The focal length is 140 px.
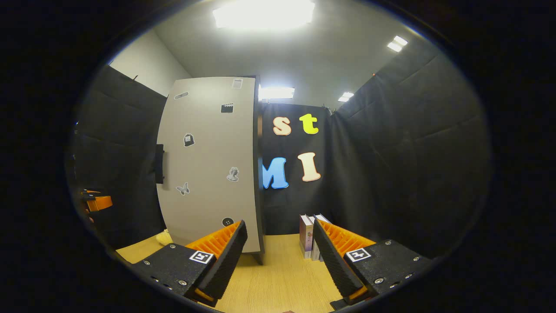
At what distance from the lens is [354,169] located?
98.9 centimetres

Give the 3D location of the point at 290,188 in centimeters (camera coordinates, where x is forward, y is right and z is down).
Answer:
(113.1, 9.8, 27.8)

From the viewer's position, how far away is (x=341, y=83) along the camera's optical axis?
2305mm

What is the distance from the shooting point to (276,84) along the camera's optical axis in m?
2.50

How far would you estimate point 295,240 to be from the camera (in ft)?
2.28

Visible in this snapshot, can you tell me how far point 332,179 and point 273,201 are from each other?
1.777ft

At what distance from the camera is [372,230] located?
0.66 metres

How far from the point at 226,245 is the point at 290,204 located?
106.0 centimetres

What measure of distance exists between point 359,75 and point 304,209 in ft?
9.22

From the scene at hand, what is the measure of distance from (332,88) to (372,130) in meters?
2.40

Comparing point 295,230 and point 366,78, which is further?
point 366,78

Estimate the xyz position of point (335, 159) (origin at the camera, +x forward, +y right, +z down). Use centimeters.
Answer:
(117.5, 50.6, -0.1)

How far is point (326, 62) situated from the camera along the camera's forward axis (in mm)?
1716

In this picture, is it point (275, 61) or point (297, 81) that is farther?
point (297, 81)

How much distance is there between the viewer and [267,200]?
1.08 m

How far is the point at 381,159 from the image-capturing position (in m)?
0.69

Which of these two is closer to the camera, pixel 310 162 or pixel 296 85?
pixel 310 162

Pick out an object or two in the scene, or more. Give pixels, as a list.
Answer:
- door [208, 165]
